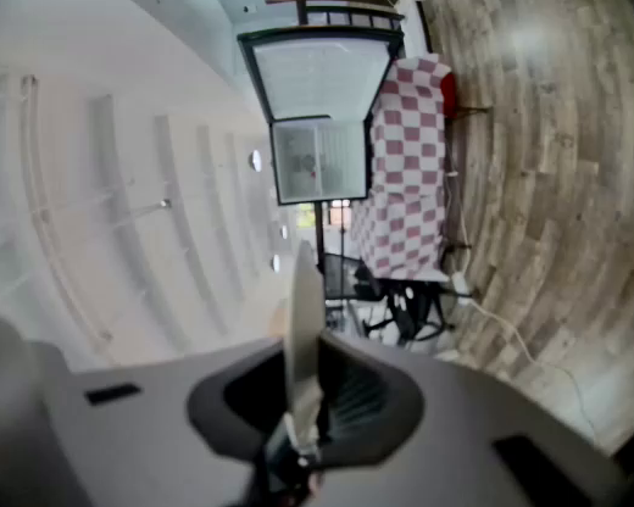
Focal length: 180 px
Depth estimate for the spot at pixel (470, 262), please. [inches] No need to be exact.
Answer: Approx. 42 inches.
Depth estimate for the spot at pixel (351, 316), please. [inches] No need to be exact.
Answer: Approx. 65 inches.
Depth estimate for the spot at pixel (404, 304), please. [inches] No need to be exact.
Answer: Approx. 44 inches.
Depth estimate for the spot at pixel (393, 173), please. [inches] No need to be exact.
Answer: Approx. 29 inches.
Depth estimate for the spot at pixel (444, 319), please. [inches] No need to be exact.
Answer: Approx. 50 inches.
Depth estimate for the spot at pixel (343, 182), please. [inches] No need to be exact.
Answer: Approx. 40 inches.
